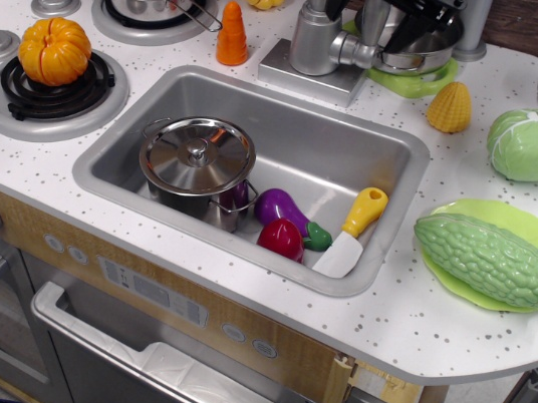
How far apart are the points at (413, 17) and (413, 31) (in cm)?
1.4
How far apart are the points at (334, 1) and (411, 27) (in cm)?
6.3
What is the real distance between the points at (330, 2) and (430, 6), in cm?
7.7
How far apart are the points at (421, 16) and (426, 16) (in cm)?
0.3
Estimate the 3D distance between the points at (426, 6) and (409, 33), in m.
0.03
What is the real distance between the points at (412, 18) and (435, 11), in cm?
1.6
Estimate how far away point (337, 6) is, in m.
0.48
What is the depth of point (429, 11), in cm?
44.5
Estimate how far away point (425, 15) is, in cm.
44.4
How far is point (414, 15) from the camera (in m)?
0.45
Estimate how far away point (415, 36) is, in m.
0.46
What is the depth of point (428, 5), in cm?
44.3
